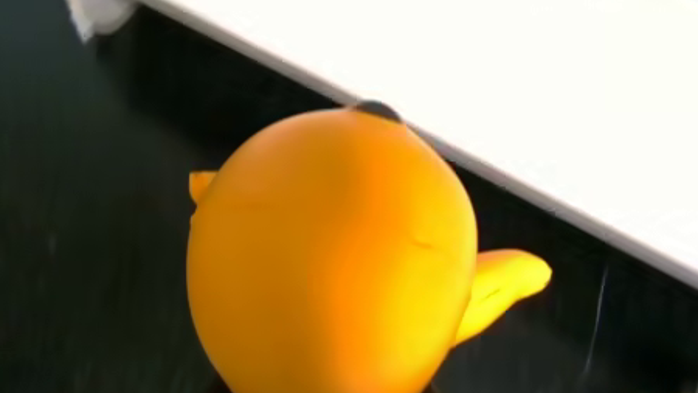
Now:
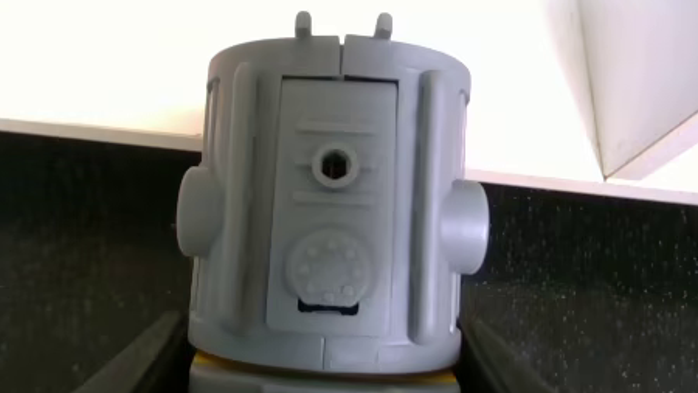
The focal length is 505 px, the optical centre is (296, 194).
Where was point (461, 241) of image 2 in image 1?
out of view
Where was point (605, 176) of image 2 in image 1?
out of view
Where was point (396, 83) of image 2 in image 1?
out of view
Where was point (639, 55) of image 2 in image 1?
out of view
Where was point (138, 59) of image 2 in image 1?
[695, 193]
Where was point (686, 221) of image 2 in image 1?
out of view
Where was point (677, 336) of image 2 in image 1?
out of view
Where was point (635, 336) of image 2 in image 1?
out of view
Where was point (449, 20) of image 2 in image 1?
out of view
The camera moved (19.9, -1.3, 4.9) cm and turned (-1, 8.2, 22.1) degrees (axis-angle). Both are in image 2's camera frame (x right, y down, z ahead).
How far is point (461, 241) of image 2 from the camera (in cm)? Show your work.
Same point in image 1: out of view, so can't triangulate
Depth ≈ 8.0 cm
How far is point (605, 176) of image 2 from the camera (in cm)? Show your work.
Same point in image 1: out of view, so can't triangulate
Depth ≈ 18.7 cm
